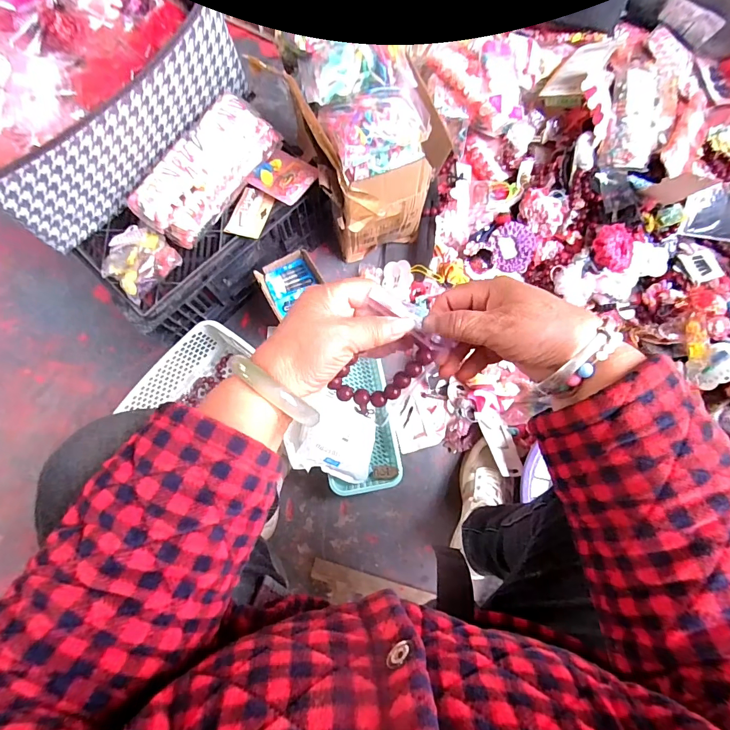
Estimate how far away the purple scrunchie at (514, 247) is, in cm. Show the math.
Edges: (512, 221), (512, 273)
Actual size ≈ 10.9 cm
Apparent size = 273 - 221 = 52 px
Focal length ≈ 390 px
Depth = focal length × actual size / apparent size = 390 × 10.9 / 52 = 81.8 cm
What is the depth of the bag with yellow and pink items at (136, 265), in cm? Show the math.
Edges: (115, 282), (162, 235)
Actual size ≈ 10.0 cm
Apparent size = √((162 - 115)² + (282 - 235)²) = 66 px
Depth = focal length × actual size / apparent size = 390 × 10.0 / 66 = 59.1 cm
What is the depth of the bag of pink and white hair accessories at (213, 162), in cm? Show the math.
Edges: (255, 111), (152, 228)
Actual size ≈ 23.6 cm
Apparent size = √((255 - 152)² + (228 - 111)²) = 156 px
Depth = focal length × actual size / apparent size = 390 × 23.6 / 156 = 59.0 cm
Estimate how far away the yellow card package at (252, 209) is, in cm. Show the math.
Edges: (261, 191), (240, 236)
Actual size ≈ 8.0 cm
Apparent size = √((261 - 240)² + (236 - 191)²) = 50 px
Depth = focal length × actual size / apparent size = 390 × 8.0 / 50 = 62.4 cm
